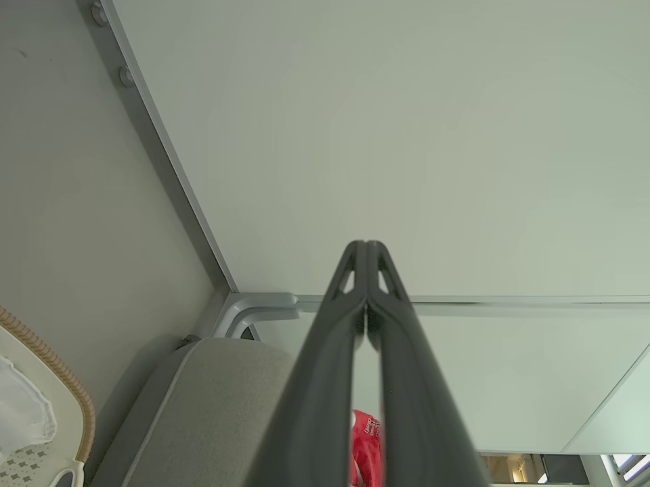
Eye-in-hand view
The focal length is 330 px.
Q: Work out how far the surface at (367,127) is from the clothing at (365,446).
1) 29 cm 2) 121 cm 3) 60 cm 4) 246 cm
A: 3)
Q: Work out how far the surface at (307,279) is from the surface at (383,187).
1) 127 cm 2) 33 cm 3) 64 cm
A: 2)
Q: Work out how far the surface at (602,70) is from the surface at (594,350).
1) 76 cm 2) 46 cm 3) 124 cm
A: 1)
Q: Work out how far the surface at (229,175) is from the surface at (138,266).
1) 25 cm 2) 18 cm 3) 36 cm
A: 1)
